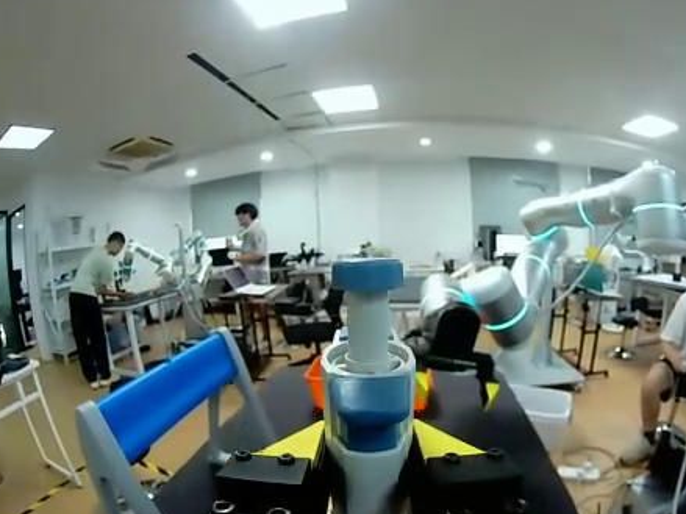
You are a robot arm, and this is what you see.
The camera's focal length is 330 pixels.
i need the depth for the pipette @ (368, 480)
around 8 cm
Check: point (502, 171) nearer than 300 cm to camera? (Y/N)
N
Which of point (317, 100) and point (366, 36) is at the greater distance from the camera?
point (317, 100)
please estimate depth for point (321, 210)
around 571 cm
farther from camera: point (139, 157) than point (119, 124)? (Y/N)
Y
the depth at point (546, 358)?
around 229 cm
